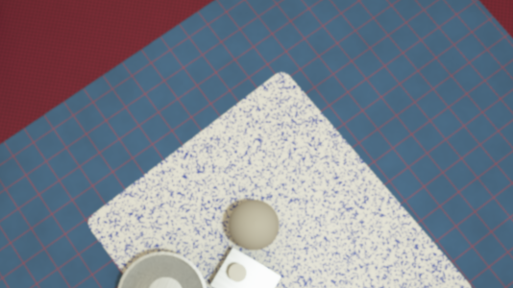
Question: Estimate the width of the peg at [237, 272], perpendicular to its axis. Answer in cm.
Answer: 2cm

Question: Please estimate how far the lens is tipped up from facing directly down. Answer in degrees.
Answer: 15 deg

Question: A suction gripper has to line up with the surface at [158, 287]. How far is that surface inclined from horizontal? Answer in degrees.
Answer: 0 deg

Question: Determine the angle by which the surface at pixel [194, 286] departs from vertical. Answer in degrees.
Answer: 41 deg

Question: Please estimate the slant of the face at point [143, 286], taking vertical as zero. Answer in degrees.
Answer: 51 deg

